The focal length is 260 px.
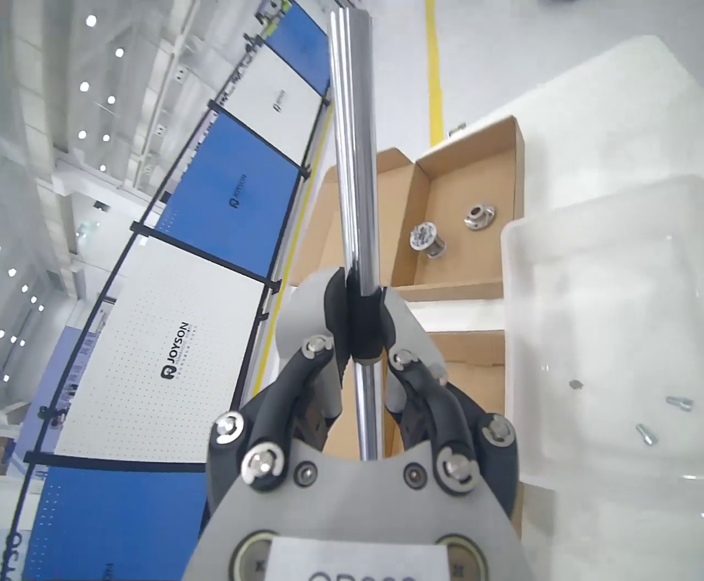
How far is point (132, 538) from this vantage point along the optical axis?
1.195 meters

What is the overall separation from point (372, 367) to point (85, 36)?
542.3 cm

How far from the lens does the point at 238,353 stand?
1.829m

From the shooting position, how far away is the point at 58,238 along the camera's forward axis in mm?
3356

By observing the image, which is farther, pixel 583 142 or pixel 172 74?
pixel 172 74

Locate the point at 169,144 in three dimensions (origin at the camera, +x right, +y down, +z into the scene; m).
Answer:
(-2.906, -2.425, 4.162)

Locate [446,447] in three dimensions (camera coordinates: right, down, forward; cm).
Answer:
(2.4, 3.8, 6.3)

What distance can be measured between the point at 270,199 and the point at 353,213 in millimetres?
2406

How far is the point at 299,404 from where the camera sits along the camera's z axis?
79 millimetres

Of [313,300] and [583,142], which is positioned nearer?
[313,300]

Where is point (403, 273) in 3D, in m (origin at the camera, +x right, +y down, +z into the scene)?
(0.110, -0.036, 0.509)

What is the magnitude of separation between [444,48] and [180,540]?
11.140 feet

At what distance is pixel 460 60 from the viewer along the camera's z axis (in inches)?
58.67

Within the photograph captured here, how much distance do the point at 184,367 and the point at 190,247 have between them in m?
0.804

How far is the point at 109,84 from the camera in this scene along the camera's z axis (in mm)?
3554

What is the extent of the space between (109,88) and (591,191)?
583.6cm

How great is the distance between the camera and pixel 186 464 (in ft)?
4.779

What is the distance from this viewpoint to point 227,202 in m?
2.056

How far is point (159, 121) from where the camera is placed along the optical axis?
13.177ft

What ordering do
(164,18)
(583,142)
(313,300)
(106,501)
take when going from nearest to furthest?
(313,300)
(583,142)
(106,501)
(164,18)

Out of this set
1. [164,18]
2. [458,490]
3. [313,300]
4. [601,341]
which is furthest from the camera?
[164,18]

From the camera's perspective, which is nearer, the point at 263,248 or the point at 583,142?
the point at 583,142

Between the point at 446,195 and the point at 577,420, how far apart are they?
0.439m
